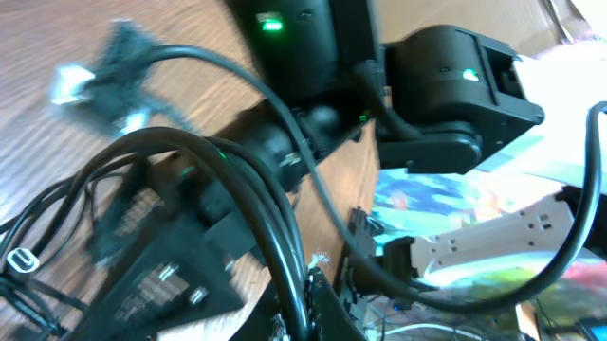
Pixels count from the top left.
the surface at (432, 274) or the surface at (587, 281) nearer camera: The surface at (432, 274)
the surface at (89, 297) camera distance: 11.8 inches
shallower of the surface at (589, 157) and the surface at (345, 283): The surface at (589, 157)
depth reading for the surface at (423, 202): 45.1 inches
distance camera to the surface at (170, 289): 5.3 inches
